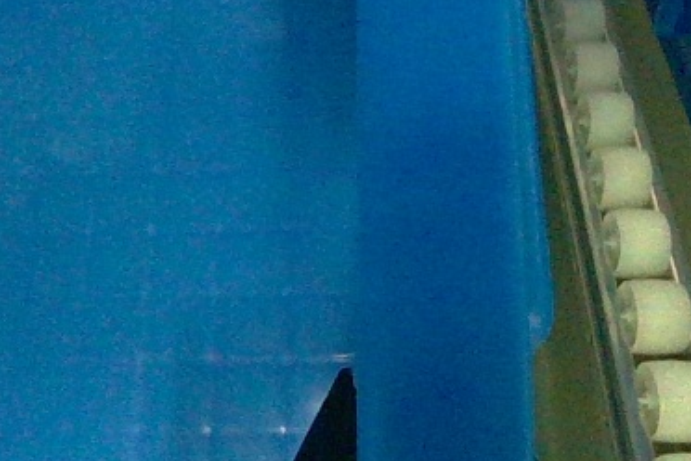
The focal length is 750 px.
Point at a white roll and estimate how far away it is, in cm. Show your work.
Position in the image: (677, 391)
Edges: (677, 361), (677, 441)
Size in the image = 441 - 361 = 80 px
Physical size ~ 3.0 cm
Distance from the camera = focal length * physical size / size in the image = 750 * 3.0 / 80 = 28.1 cm
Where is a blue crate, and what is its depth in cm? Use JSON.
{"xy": [62, 168], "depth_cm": 25.8}
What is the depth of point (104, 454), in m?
0.223
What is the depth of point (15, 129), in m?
0.264
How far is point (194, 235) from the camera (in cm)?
24.6
